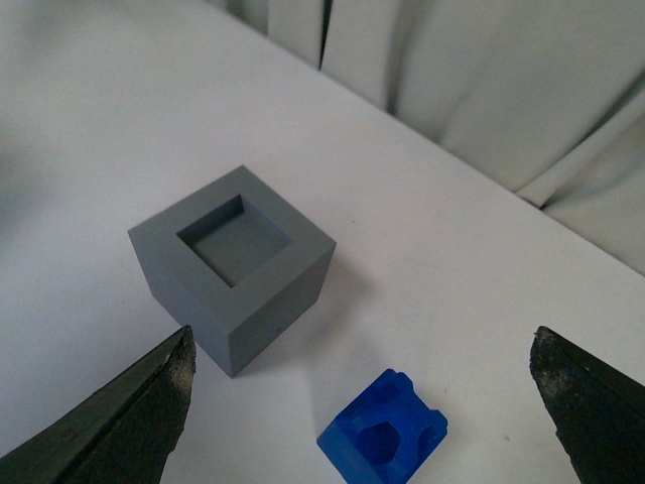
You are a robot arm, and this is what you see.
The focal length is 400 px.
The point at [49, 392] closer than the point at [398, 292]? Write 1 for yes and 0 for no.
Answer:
1
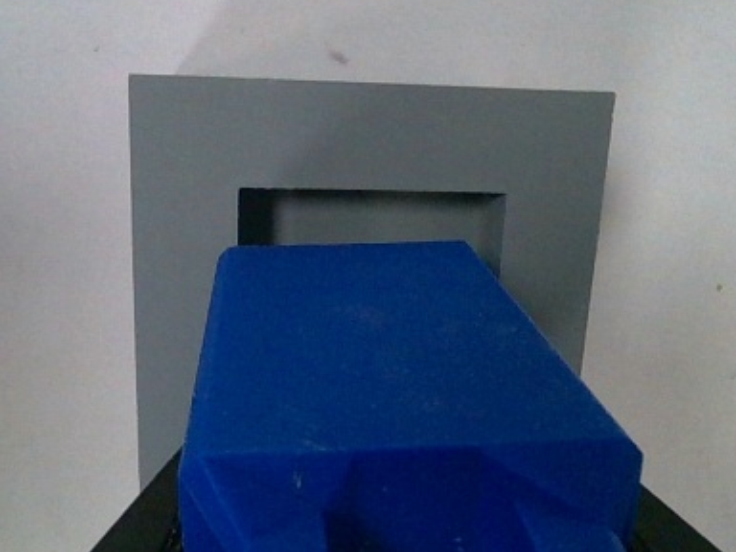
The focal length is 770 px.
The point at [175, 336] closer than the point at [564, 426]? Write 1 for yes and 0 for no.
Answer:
0
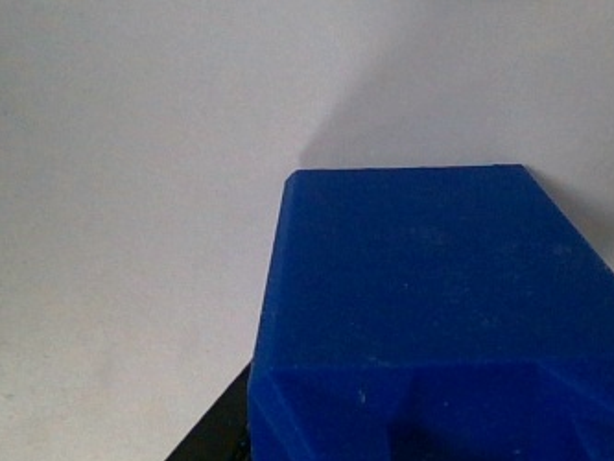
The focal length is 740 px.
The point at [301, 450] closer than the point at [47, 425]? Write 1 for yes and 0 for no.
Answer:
1
